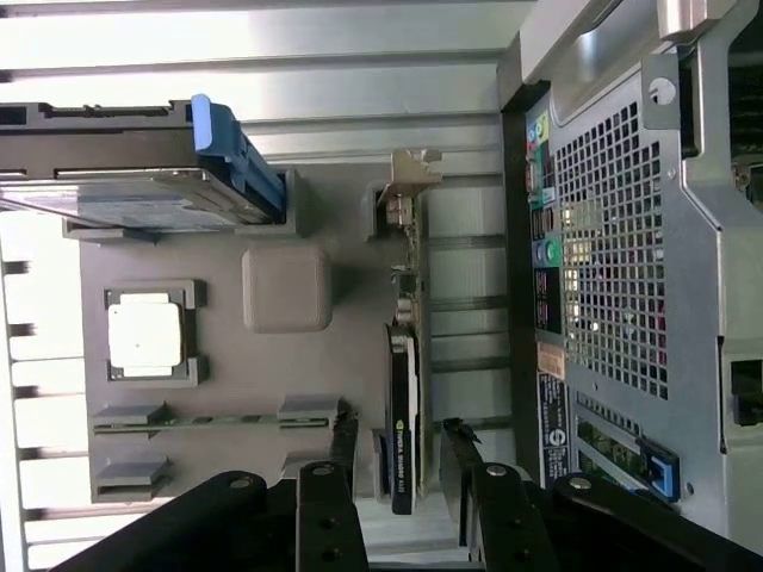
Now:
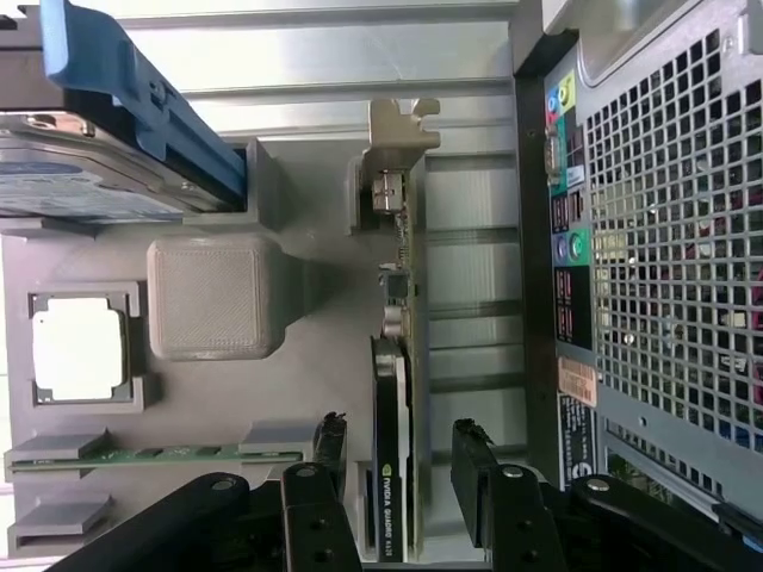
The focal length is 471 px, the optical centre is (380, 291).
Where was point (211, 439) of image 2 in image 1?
[252, 409]
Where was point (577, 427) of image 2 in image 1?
[553, 400]
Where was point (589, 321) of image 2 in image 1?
[559, 311]
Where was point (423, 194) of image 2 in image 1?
[427, 208]
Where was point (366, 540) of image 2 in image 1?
[381, 487]
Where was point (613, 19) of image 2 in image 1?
[577, 73]
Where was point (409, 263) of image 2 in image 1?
[417, 266]
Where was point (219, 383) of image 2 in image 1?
[258, 363]
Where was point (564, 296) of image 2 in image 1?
[541, 291]
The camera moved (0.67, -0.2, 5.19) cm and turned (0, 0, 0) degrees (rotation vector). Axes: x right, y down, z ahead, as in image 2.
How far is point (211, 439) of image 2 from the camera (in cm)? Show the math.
In image 1: (252, 409)
Lens distortion: small
Corrected for the turn = (252, 409) rotated by (0, 0, 0) degrees = (252, 409)
Disparity in x = 252 - 211 = 41 px
Pixels from centre = 252 - 380 = -128 px
Depth = (focal length × move right - pixels from centre × move ahead) / disparity = (471 × 0.67 - (-128) × 5.19) / 41 = (315.57 - (-664.32)) / 41 = 979.89 / 41 = 23.9 cm
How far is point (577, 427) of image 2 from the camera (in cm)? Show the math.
In image 1: (553, 400)
Lens distortion: small
Corrected for the turn = (553, 400) rotated by (0, 0, 0) degrees = (553, 400)
Disparity in y = 400 - 427 = -27 px
Pixels from centre = 400 - 291 = 109 px
Depth = (focal length × move down - pixels from centre × move ahead) / disparity = (471 × (-0.2) - 109 × 5.19) / (-27) = (-94.2 - 565.71) / (-27) = -659.91 / (-27) = 24.4 cm
